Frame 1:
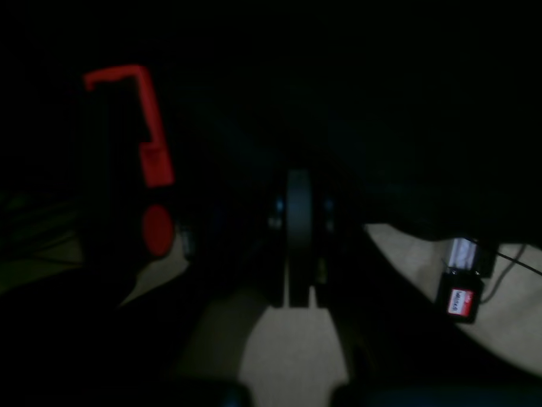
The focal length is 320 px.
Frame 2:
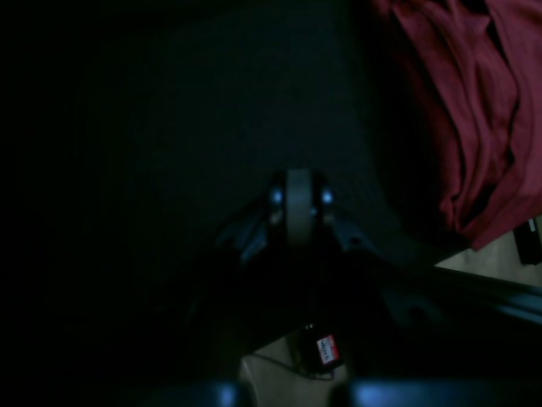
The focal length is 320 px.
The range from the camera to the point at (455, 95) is 20.7 centimeters.
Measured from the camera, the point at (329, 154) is 21.6 centimeters away.
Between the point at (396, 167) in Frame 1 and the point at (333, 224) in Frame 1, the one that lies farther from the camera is the point at (396, 167) in Frame 1.
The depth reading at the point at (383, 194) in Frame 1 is 15.2 centimeters.
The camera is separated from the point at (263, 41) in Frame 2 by 20.9 centimeters.
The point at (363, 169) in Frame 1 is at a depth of 15.1 centimeters.
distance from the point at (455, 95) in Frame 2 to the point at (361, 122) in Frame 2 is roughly 6.4 centimeters
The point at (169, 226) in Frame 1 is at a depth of 15.5 centimeters.
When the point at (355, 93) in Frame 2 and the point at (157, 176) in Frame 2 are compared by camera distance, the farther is the point at (355, 93) in Frame 2.
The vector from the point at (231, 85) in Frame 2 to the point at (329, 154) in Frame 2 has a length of 7.7 centimeters.
